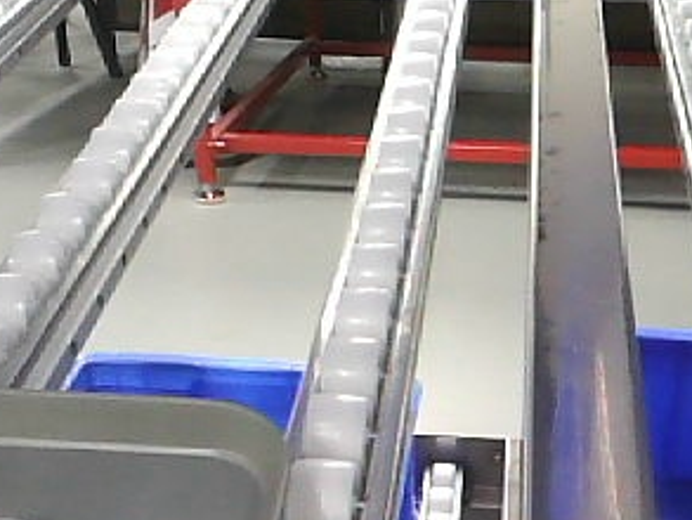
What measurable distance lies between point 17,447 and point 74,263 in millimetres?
167

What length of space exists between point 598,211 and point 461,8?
0.29 meters

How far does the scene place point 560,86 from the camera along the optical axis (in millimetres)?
649

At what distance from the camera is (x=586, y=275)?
18.78 inches

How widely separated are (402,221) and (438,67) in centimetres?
17.7

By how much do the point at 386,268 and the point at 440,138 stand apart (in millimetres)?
150

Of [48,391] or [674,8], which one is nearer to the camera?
[48,391]

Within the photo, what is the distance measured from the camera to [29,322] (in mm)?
481

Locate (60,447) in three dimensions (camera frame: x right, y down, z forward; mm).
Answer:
(-89, 59, 369)

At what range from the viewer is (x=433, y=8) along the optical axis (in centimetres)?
77.1

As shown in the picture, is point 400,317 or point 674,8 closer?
point 400,317

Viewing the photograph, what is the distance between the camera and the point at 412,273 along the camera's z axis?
527 millimetres

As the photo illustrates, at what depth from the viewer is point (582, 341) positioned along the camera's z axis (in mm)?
433

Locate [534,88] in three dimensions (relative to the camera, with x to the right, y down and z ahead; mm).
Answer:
(105, -95, 649)

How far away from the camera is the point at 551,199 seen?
53.5 centimetres

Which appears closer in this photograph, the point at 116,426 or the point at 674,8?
the point at 116,426

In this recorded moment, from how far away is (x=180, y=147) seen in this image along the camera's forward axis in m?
0.66

